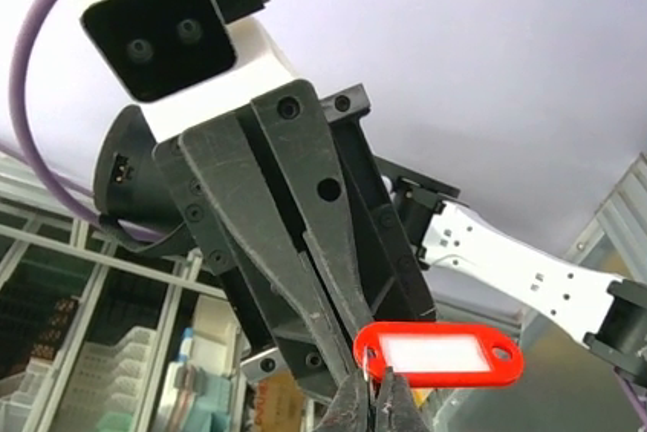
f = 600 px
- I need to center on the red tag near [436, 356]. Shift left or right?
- Right.
